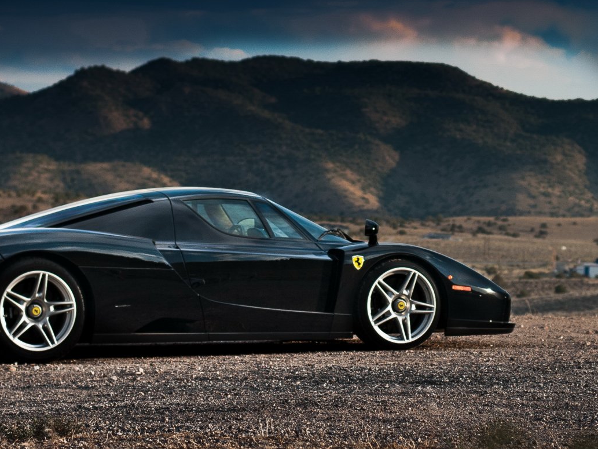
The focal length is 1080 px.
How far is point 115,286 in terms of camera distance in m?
8.70

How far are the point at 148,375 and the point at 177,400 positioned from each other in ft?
4.07

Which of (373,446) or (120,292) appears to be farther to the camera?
(120,292)

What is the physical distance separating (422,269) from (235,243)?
1747 mm

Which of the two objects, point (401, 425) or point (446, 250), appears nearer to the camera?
point (401, 425)

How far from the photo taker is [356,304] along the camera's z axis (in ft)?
31.1

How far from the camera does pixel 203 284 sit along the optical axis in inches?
353

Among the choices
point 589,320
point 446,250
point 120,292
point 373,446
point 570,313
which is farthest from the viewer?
point 446,250

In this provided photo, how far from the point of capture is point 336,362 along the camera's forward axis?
8.54 metres

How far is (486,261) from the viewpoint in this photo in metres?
55.5

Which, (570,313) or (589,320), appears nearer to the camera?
(589,320)

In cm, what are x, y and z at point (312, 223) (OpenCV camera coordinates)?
(12, -1, 998)

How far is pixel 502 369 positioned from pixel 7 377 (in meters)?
3.66

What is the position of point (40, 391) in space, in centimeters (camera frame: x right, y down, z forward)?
(-177, 114, 734)

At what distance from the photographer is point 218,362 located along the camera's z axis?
8.62m

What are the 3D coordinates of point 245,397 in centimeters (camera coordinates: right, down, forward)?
(-34, 110, 681)

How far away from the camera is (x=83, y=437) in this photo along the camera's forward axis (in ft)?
18.6

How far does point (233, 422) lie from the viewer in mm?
5975

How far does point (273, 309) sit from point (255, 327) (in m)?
0.22

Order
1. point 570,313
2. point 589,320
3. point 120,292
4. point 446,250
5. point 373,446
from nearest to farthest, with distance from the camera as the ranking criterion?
point 373,446, point 120,292, point 589,320, point 570,313, point 446,250

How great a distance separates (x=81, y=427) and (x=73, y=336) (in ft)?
9.15

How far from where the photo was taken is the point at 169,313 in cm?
891

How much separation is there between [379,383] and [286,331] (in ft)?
7.11
